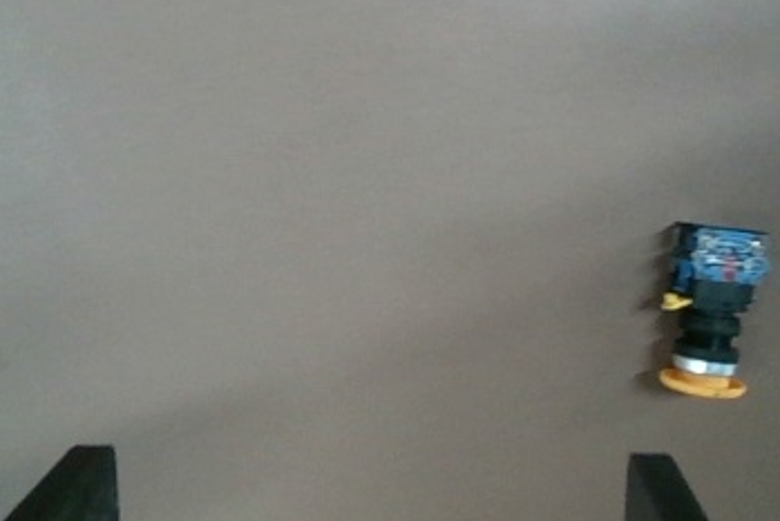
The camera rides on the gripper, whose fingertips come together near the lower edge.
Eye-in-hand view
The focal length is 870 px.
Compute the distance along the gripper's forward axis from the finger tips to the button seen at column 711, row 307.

22.5 centimetres

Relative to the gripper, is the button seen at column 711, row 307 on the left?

no

